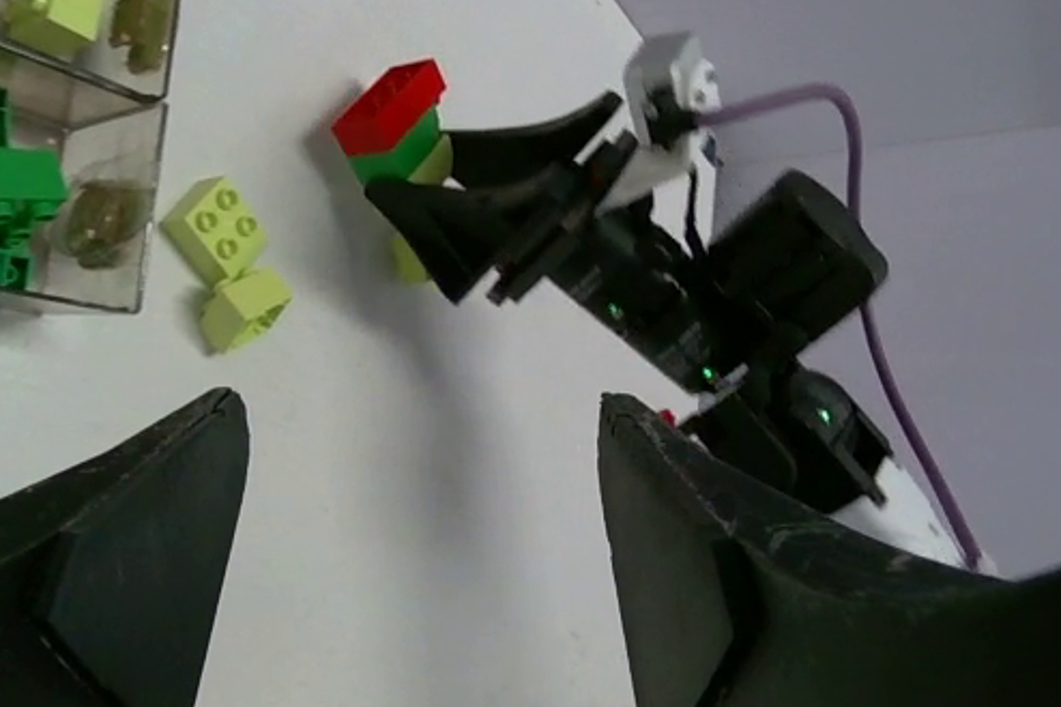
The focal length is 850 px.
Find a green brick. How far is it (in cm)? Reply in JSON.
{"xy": [402, 162], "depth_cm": 44.6}
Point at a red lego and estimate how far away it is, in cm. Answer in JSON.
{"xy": [372, 125], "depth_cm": 42.8}
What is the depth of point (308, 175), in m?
0.459
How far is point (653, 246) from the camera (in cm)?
42.0
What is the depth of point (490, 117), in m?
0.602
